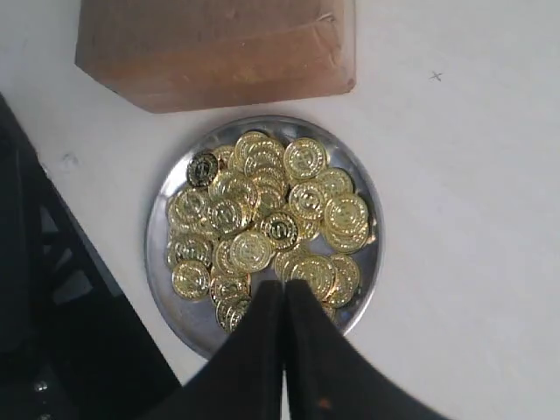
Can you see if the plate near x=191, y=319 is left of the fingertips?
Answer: yes
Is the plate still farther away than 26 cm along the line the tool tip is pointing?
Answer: no
